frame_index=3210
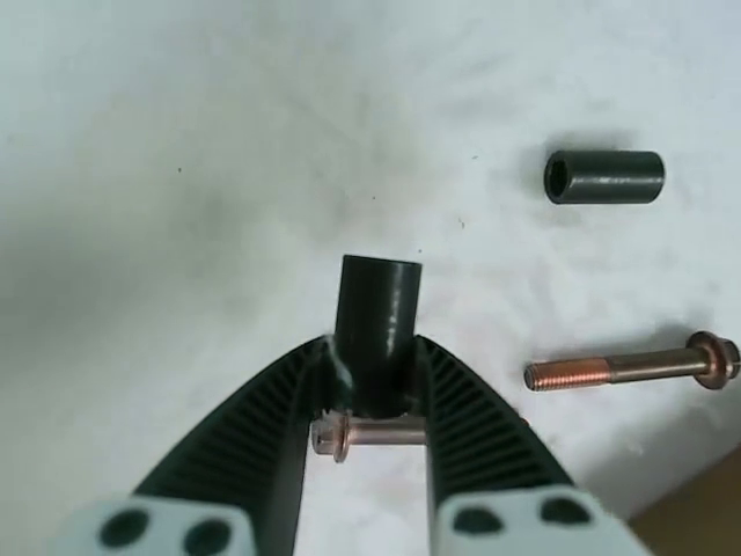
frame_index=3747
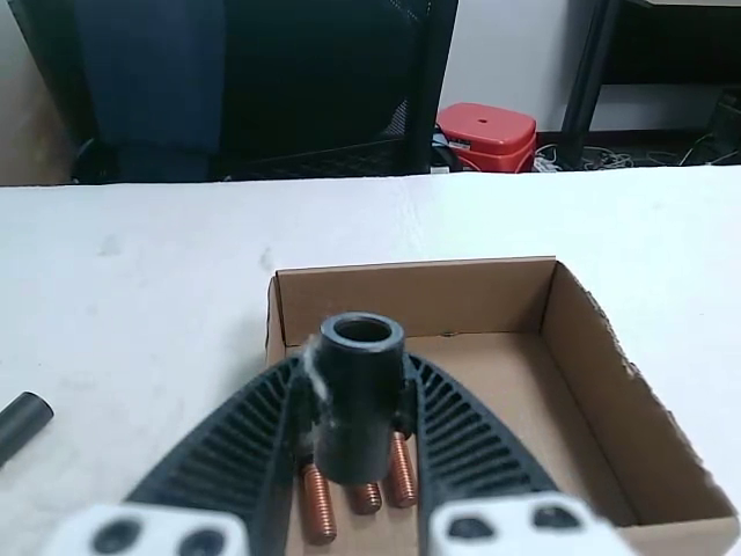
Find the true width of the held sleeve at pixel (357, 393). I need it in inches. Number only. 0.8
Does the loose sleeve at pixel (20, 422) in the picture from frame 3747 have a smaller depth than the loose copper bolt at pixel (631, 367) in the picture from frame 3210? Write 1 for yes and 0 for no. 0
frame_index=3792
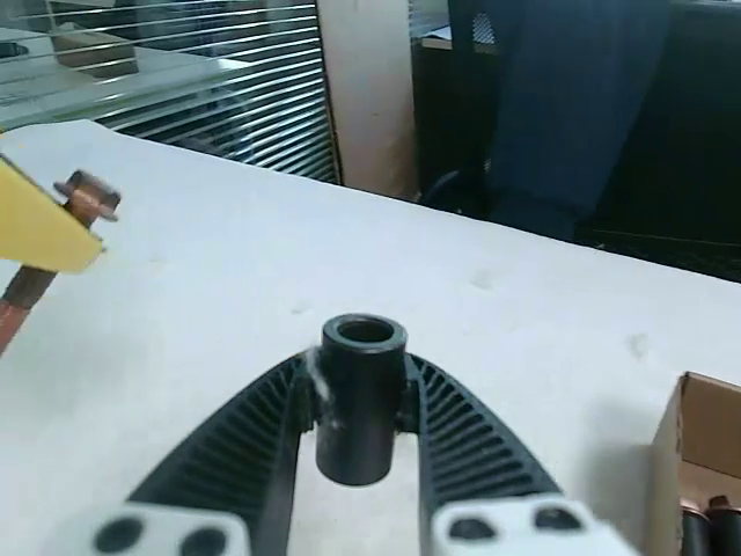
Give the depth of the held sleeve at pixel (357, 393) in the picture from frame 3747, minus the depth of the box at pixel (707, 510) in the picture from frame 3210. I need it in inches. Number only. -2.4
